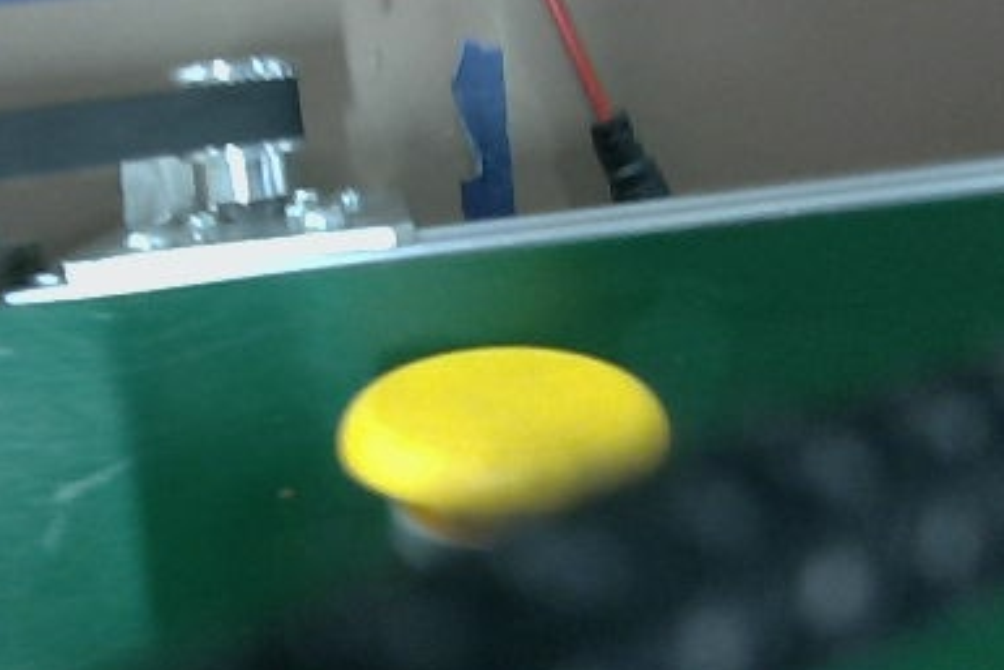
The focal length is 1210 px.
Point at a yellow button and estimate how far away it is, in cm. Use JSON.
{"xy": [481, 439], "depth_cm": 15.4}
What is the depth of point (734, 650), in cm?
12.8
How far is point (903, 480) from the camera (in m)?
0.14
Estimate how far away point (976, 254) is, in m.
0.16
